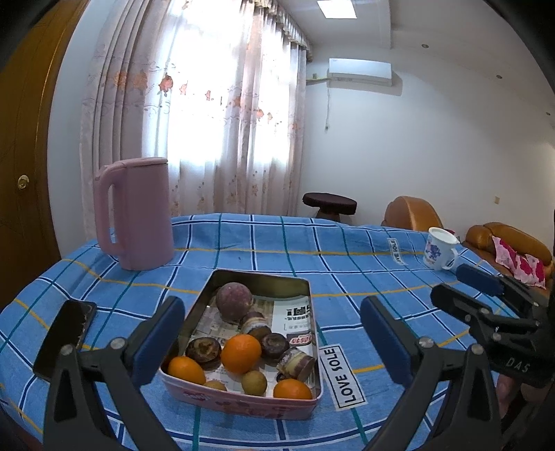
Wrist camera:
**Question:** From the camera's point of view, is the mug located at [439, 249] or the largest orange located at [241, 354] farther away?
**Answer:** Looks like the mug.

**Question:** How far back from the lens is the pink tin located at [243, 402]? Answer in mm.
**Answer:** Around 139 millimetres.

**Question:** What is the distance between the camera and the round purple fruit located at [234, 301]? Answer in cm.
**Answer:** Approximately 26.6 centimetres.

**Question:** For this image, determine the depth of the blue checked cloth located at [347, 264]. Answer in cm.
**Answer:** Around 46.5 centimetres.

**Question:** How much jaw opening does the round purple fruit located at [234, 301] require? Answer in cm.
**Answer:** Around 5.1 centimetres, I'd say.

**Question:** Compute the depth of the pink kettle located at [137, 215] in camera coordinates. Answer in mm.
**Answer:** I'd estimate 337 millimetres.

